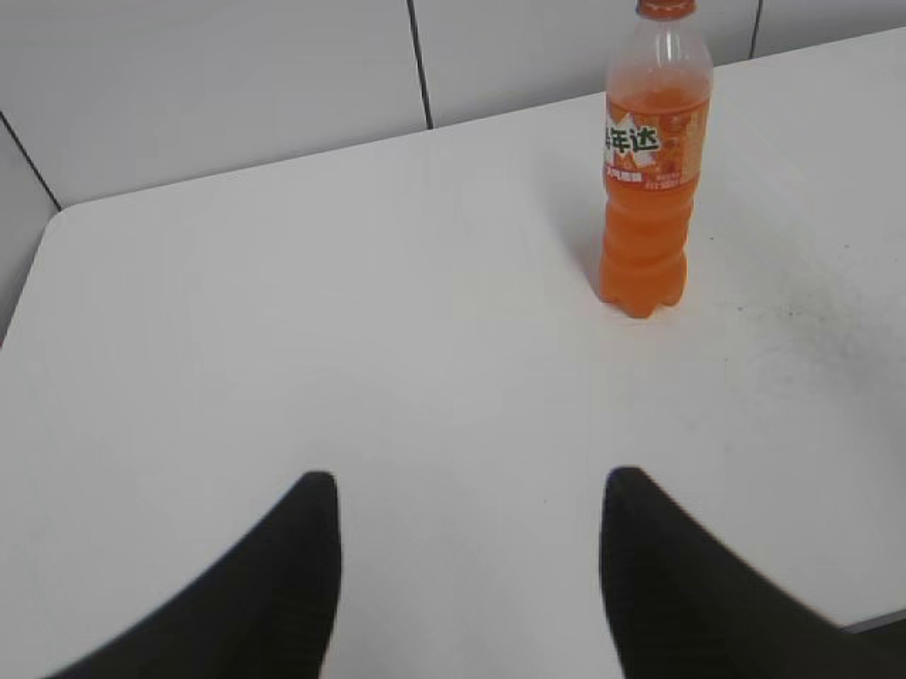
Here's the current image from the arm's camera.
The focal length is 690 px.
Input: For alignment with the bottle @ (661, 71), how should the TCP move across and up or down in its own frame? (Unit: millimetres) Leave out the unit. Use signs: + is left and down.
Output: (-113, -63)
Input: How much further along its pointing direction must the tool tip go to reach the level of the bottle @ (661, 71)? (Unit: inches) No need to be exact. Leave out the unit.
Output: 13
